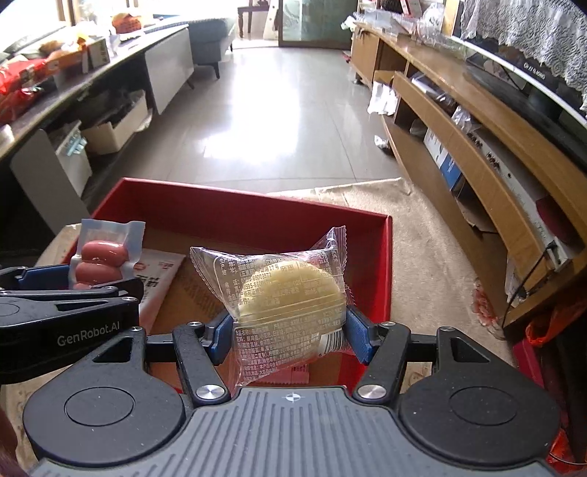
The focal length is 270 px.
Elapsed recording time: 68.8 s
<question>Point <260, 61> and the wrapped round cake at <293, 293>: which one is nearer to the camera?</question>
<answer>the wrapped round cake at <293, 293></answer>
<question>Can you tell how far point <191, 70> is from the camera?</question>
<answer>44.2 in</answer>
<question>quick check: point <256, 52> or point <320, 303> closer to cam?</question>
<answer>point <320, 303></answer>
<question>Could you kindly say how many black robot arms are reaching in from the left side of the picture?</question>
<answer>There is one black robot arm reaching in from the left.</answer>
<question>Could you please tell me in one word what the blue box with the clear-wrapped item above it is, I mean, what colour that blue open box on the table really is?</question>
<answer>Red</answer>
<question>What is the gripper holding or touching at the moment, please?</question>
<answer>A clear plastic-wrapped round yellowish item</answer>
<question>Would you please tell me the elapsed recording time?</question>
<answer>The elapsed recording time is 68.8 seconds.</answer>
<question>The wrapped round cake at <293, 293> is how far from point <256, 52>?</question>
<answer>90.4 in</answer>
